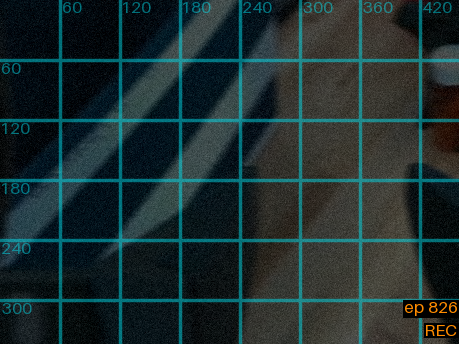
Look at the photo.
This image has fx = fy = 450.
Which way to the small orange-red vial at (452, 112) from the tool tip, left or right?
right
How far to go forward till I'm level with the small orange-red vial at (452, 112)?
27.8 cm
